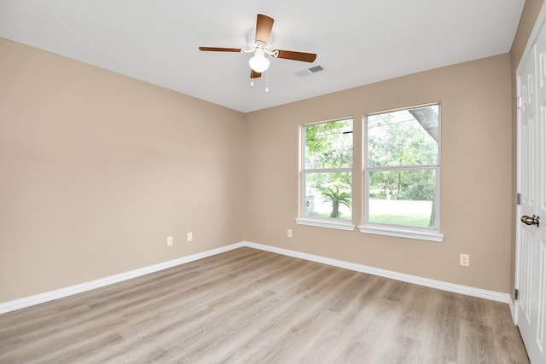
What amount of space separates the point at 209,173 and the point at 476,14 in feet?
11.9

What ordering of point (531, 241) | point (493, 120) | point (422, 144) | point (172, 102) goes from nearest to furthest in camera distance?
1. point (531, 241)
2. point (493, 120)
3. point (422, 144)
4. point (172, 102)

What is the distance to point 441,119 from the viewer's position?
9.53 feet

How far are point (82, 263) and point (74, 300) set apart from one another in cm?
38

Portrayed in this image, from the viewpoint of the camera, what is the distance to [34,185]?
2.52 meters

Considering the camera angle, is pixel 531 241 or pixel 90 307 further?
pixel 90 307

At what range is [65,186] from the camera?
2.71m

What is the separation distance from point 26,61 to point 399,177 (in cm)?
419

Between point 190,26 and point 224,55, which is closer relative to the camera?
point 190,26

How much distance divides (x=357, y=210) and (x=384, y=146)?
92 centimetres

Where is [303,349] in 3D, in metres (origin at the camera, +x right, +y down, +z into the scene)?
(0.22, 1.20, 1.86)

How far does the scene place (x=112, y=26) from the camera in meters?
2.21

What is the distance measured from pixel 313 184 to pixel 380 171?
107cm

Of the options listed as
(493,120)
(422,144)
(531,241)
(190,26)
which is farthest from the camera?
(422,144)

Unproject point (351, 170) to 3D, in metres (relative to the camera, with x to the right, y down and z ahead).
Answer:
(1.12, -0.17, 3.68)

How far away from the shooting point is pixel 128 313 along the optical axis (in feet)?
7.74

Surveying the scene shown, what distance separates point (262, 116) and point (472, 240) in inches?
137

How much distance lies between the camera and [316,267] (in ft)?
11.9

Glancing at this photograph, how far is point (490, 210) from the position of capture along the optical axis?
8.67 ft

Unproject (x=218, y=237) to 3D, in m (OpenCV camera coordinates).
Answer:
(-0.91, 0.93, 4.36)

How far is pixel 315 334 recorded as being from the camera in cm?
204

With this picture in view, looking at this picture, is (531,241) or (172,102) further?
(172,102)

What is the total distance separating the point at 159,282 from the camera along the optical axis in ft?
10.1
